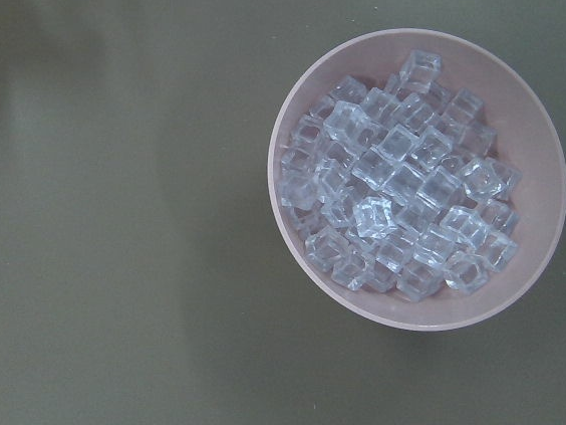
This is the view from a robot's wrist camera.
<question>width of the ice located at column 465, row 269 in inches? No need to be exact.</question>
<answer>1 inch</answer>
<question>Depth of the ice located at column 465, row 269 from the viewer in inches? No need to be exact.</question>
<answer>13 inches</answer>
